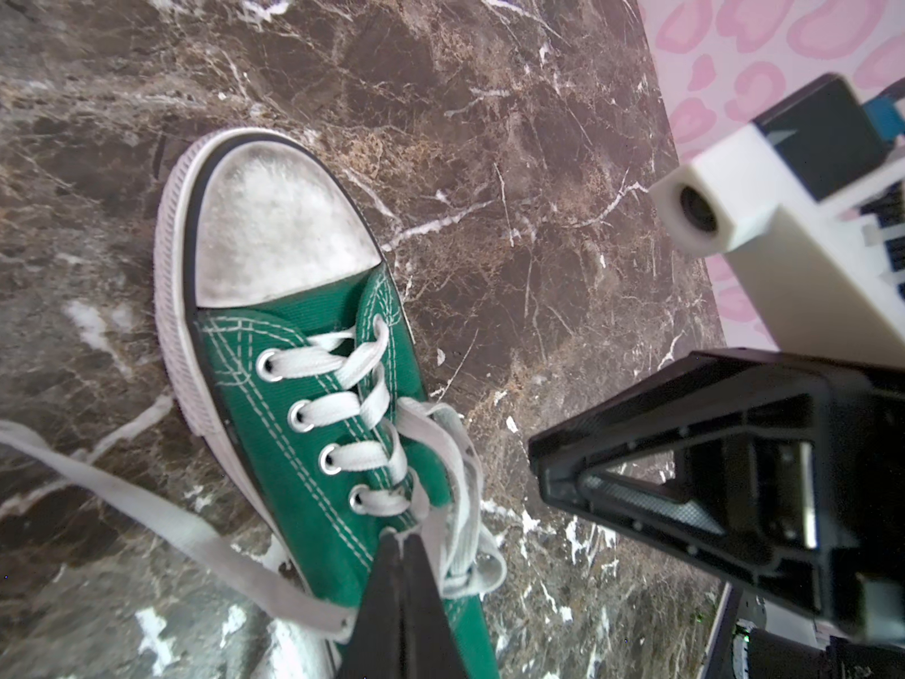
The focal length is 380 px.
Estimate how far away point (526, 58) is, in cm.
30.8
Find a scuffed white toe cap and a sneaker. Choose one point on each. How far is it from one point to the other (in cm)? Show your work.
Scuffed white toe cap: at (282, 232), depth ≈ 12.1 cm
Sneaker: at (285, 343), depth ≈ 11.7 cm
Gap in the image plane ≈ 3.3 cm
Depth gap = 12.1 - 11.7 = 0.4 cm
Distance = √(gap in the image plane² + depth gap²) = √(3.3² + 0.4²) = 3.3 cm
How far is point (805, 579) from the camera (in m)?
0.11
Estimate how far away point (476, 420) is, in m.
0.22
